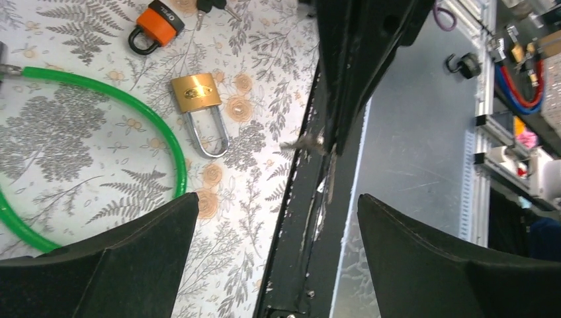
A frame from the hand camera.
Suppose the planner mirrors the frame horizontally. Which side, right or left, holds the small orange padlock at x=160, y=24? Answer: Right.
To get the small orange padlock at x=160, y=24 out of the picture by the shortest sideways route, do I slide it left or right? Answer: Left.
Using screen coordinates where y increases downward, is the dy needed to move a cursor from the brass padlock at x=195, y=91 to the small orange padlock at x=160, y=24 positive or negative? Answer: Negative.
Which direction in the camera image, right or left, would you advise sending the gripper so it ends up nearer the brass padlock at x=195, y=91? Answer: Left.
